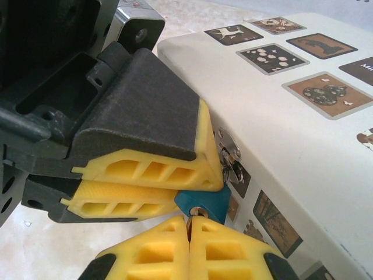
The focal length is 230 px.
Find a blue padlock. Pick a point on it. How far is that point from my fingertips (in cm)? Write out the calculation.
Where the fingertips would meet: at (188, 229), depth ≈ 9.3 cm
Blue padlock: at (205, 201), depth ≈ 9.9 cm
Ahead = object depth − fingertip depth = 9.9 − 9.3 = 0.6 cm
Right of the fingertips ≈ 0.7 cm
Down from the fingertips ≈ -1.0 cm
Total distance = √(ahead² + right² + down²) = √(0.6² + 0.7² + (-1.0)²) = 1.4 cm
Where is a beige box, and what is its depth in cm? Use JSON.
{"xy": [280, 116], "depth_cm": 12.0}
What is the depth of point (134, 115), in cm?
7.0
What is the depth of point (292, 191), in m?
0.09
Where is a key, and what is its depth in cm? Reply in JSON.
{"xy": [196, 212], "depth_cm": 9.9}
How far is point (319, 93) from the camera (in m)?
0.13
